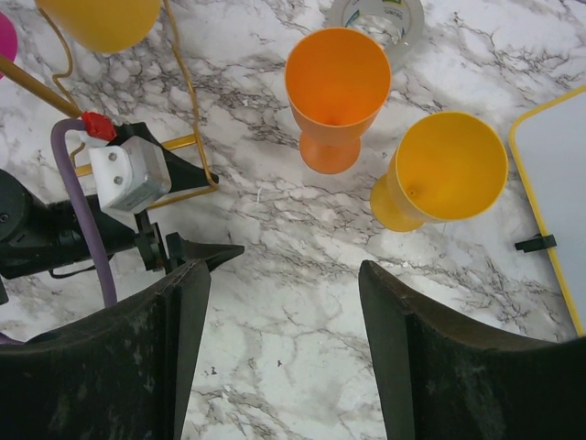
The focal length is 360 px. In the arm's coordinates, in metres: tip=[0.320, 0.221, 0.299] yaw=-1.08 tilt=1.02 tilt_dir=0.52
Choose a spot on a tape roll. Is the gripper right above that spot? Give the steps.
Tape roll: at (406, 16)
Spot straight below the gripper: (304, 274)
Offset right in the image ≈ 0.124 m
Offset up in the image ≈ 0.299 m
Image right, in the arm's axes = (cos(yaw), sin(yaw)) = (cos(-1.08), sin(-1.08)) = (0.471, -0.882)
Image up, in the arm's axes = (-sin(yaw), cos(yaw)) = (0.882, 0.471)
Move = offset right × image right + offset up × image up = 0.124 × (0.471, -0.882) + 0.299 × (0.882, 0.471) = (0.322, 0.031) m
Target = tip + move = (0.320, 0.221) + (0.322, 0.031) = (0.642, 0.252) m
Length of the move = √(0.322² + 0.031²) = 0.323 m
Lined up (within 0.02 m)? 0.323 ≥ 0.02, so no
